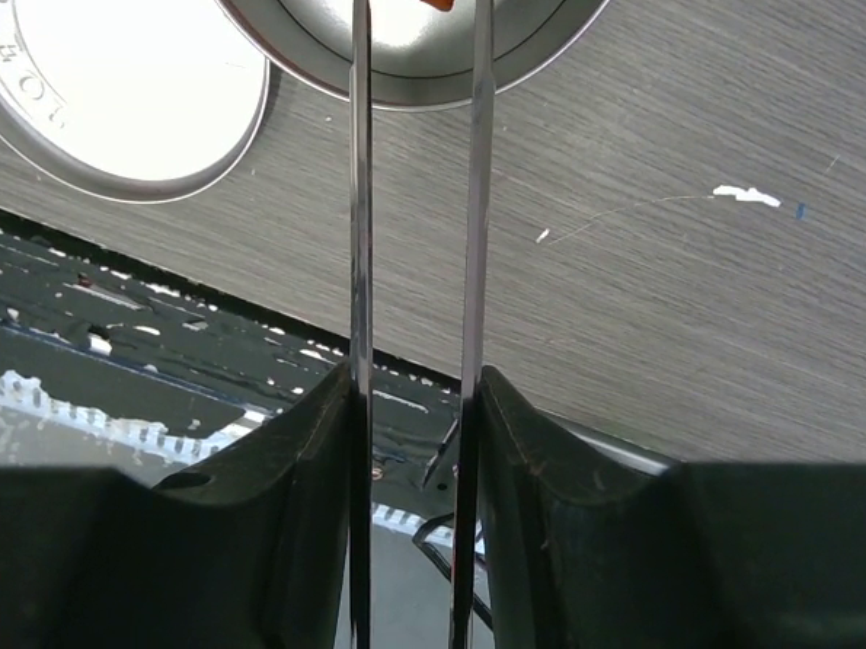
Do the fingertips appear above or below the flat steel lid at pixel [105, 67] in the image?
In the image, the fingertips are below the flat steel lid at pixel [105, 67].
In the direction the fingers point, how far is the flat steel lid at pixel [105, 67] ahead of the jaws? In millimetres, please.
151 millimetres forward.
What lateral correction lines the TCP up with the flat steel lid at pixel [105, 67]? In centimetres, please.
13.4 centimetres to the left, approximately.
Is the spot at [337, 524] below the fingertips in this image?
Yes.
